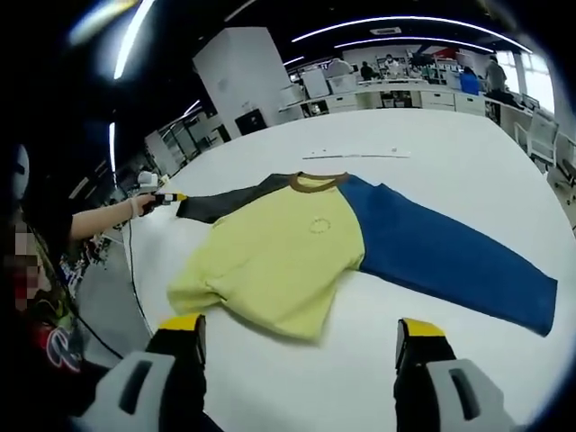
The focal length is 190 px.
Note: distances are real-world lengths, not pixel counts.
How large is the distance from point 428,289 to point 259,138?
3.656 feet

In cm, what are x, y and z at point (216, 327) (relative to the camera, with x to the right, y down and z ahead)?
(-11.1, 13.3, 21.8)

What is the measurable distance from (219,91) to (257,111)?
0.923 m

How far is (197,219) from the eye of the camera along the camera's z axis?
48.4 centimetres

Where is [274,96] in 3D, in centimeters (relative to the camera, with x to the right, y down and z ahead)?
(-36.6, -210.6, 244.6)

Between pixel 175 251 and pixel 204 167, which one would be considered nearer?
pixel 175 251

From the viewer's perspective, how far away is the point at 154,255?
1.460ft

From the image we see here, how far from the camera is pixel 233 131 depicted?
2.794 meters

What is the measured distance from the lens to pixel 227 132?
9.861ft

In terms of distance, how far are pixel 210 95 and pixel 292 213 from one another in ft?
11.213

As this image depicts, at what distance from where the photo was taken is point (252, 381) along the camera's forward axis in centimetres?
15.2

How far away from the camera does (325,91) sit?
1.872 meters

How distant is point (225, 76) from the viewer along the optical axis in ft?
6.817

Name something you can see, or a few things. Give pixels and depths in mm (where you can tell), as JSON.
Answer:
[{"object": "brown collar", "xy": [315, 183], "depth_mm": 387}, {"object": "blue sleeve", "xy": [441, 247], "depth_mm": 187}, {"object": "white pillar", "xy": [243, 76], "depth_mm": 2102}, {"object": "thin pale strip", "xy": [360, 155], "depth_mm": 430}, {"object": "black sleeve", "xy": [225, 202], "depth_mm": 484}, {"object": "white table", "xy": [450, 135]}]

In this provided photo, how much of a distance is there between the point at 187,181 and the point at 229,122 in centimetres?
236.6

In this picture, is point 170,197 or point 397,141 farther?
point 170,197

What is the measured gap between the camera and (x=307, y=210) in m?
0.328

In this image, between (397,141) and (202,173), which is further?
(202,173)
